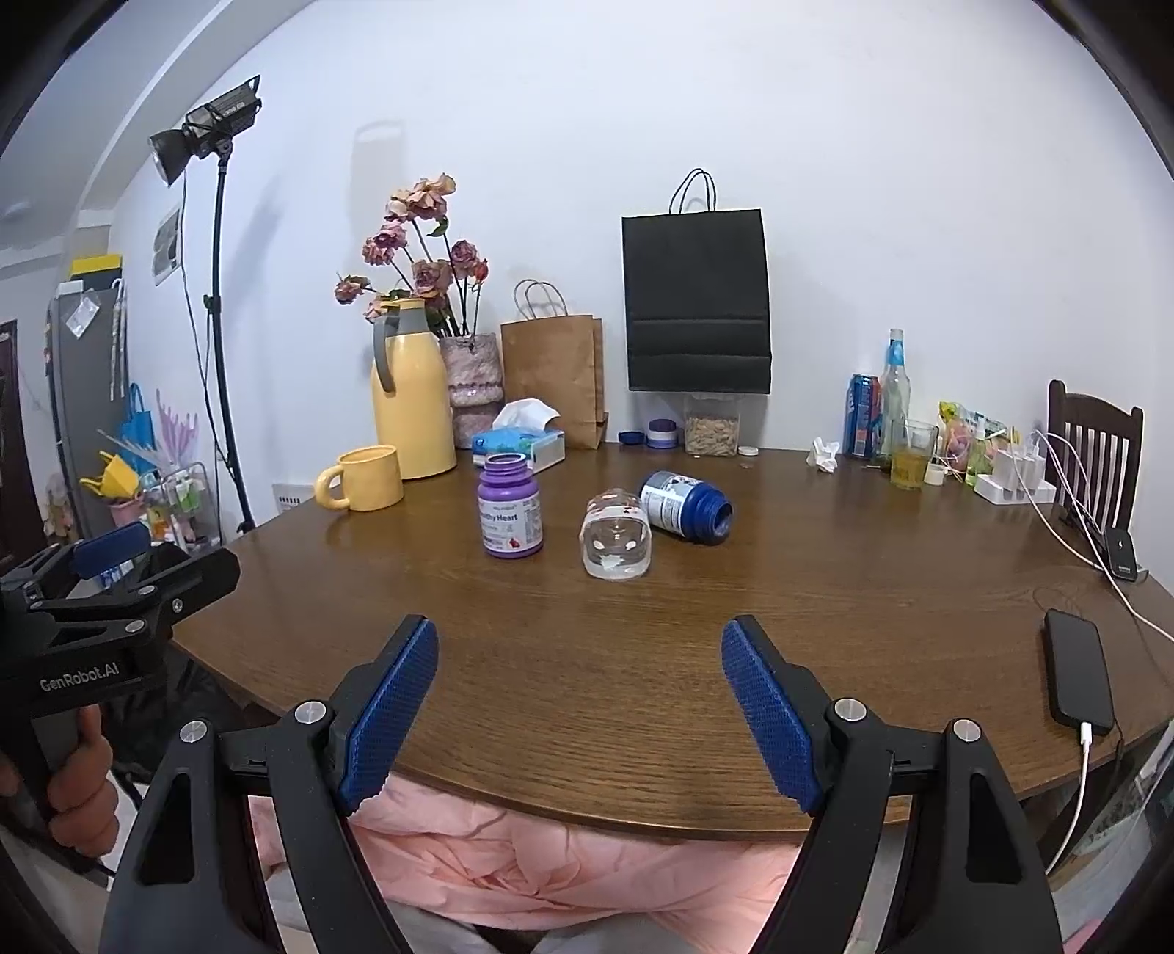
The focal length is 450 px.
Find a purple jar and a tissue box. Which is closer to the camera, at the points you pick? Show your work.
Purple jar: at (507, 492), depth ≈ 43.6 cm
Tissue box: at (544, 448), depth ≈ 74.3 cm
Depths: 43.6 < 74.3
Closer to the camera: purple jar
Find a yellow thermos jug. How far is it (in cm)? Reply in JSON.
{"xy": [409, 385], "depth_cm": 68.2}
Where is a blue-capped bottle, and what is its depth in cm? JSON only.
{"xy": [894, 385], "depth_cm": 69.7}
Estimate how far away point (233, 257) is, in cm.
104.9
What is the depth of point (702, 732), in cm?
23.7
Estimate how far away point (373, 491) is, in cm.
59.5
